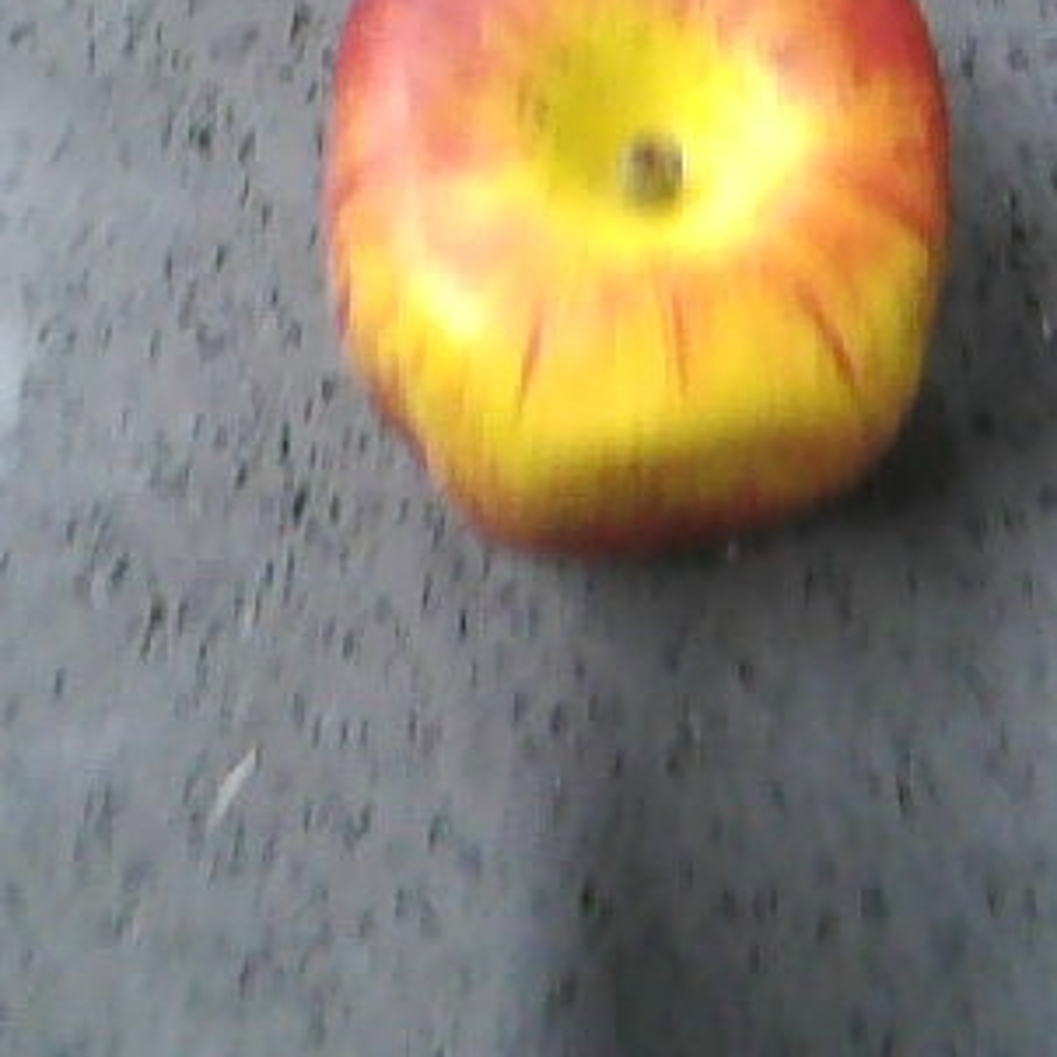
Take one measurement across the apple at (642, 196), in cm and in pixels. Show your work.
Actual size ≈ 6.0 cm
Edge pixels: (327, 196), (946, 196)
Apparent size = 946 - 327 = 619 px
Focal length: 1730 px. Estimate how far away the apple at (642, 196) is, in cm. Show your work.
Depth = focal length × actual size / apparent size = 1730 × 6.0 / 619 = 16.8 cm
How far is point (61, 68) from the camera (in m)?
0.231
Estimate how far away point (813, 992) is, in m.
0.206
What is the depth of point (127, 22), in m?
0.233
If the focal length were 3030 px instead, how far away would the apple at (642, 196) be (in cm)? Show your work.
Depth = focal length × actual size / apparent size = 3030 × 6.0 / 619 = 29.4 cm
